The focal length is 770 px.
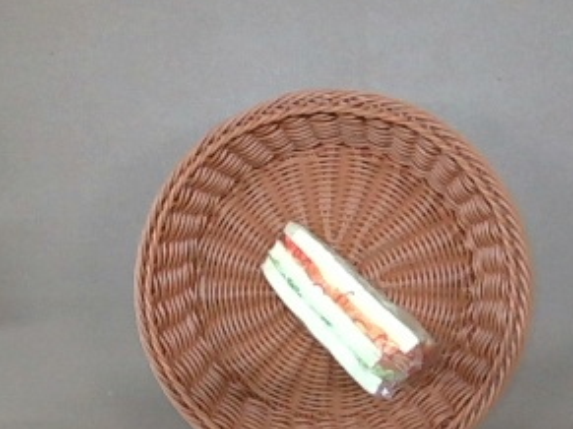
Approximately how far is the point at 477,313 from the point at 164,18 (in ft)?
1.11

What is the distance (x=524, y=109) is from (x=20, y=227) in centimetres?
41.9

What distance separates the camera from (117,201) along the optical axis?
0.63m

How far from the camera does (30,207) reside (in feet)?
2.10

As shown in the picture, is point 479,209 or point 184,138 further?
point 184,138

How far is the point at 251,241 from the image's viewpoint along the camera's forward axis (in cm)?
61.4

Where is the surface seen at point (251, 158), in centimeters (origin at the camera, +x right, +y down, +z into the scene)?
(-2.7, -4.2, 59.7)

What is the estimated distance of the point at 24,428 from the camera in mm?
641

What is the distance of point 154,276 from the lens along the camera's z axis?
58.2cm

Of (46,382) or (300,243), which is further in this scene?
(46,382)

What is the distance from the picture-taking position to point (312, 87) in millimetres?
619

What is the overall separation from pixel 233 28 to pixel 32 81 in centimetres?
16.9

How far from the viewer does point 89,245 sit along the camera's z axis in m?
0.64

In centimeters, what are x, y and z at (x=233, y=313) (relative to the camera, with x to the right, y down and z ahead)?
(-4.3, 8.1, 61.5)

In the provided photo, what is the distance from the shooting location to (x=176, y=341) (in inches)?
23.38

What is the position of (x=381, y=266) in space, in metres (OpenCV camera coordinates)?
(0.075, 0.042, 0.605)

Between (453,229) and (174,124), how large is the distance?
0.781 feet

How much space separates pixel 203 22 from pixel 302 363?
282mm

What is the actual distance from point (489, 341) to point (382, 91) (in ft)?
0.70

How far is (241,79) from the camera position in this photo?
62.3cm

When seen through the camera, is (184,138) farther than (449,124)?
Yes
